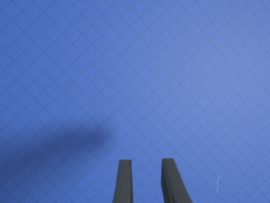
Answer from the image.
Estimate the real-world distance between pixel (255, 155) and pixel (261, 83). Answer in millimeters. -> ~58 millimeters
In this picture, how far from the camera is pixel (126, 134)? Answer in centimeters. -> ~19.6 centimeters
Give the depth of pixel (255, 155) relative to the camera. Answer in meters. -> ~0.214 meters
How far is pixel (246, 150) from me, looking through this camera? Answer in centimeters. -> ~21.2 centimeters
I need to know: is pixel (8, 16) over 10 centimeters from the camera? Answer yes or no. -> yes
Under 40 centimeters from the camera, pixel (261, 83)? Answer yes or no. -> yes
